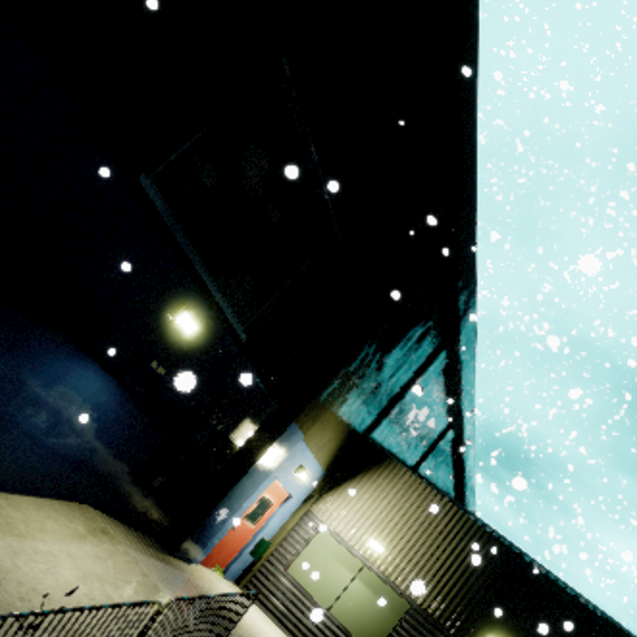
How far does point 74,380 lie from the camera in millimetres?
8563

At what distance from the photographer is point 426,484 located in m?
15.6

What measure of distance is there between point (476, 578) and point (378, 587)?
2.39 meters

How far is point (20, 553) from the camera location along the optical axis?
7501mm

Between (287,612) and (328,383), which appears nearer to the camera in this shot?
(328,383)

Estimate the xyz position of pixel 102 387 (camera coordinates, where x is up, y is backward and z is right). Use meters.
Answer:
(-1.05, -9.02, -3.06)

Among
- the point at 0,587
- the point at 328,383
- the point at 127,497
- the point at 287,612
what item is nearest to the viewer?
the point at 0,587

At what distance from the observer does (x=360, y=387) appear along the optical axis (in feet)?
49.1

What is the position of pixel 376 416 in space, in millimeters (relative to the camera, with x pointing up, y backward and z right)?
(-2785, -16682, 1638)

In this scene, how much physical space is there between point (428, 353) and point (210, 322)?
28.4ft

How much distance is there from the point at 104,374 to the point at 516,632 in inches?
424

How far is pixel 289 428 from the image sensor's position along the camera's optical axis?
503 inches

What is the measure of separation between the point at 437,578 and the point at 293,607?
359cm

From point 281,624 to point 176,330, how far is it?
29.1 feet

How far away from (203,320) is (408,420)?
10618 mm

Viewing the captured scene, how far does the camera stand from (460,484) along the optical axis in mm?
27485

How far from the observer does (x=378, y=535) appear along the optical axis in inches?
596

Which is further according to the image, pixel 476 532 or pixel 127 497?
pixel 476 532

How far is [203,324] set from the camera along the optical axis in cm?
995

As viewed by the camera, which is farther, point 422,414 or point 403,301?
point 422,414

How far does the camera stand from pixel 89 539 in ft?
29.4

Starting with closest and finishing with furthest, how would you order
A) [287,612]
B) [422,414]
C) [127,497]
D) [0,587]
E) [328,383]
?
[0,587] → [127,497] → [328,383] → [287,612] → [422,414]

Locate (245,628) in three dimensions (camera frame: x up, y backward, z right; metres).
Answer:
(-5.85, -11.24, -1.33)
